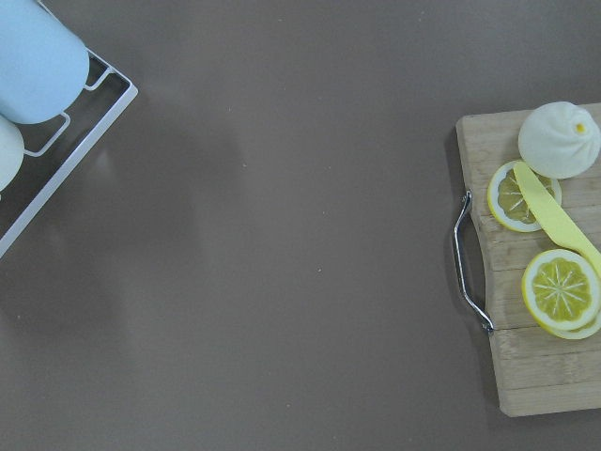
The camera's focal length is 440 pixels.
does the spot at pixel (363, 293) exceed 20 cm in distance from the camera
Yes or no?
yes
